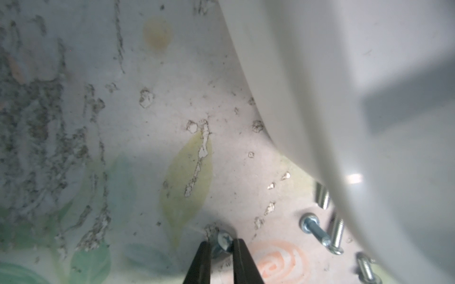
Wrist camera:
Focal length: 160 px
Lining my fingers up with the long screw at (x=335, y=249) takes a sideways move of 7.4 centimeters to the right.
